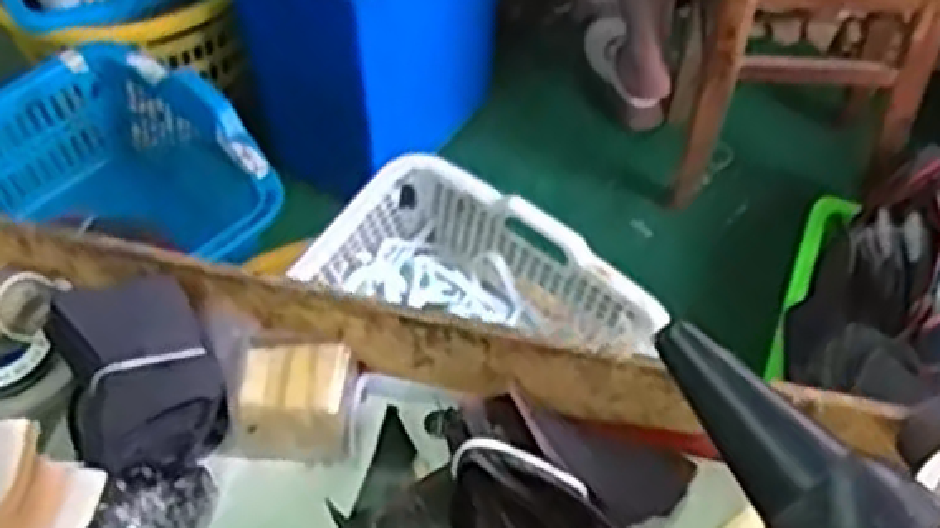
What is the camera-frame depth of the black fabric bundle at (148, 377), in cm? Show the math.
Edge pixels: (130, 279), (130, 478)
True size across the line of sight ≈ 11.4 cm
Size in the image = 478 − 279 = 199 px
Focal length ≈ 1140 px
Depth = focal length × true size ÷ size in the image = 1140 × 11.4 ÷ 199 = 65.3 cm
